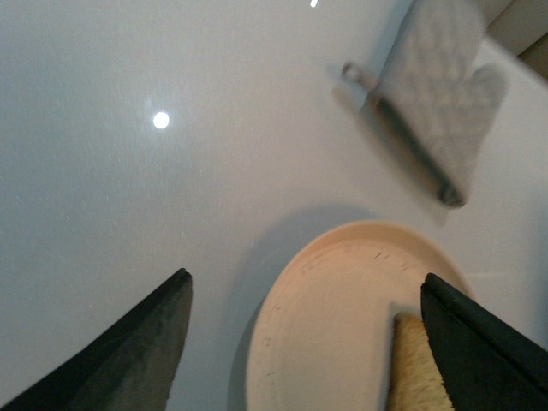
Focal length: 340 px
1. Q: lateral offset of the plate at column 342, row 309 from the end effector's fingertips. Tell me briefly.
About 4.5 cm to the right.
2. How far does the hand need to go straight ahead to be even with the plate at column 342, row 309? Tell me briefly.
Still 11.4 cm.
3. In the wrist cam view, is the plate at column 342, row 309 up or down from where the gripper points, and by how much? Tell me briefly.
Approximately 13.1 cm down.
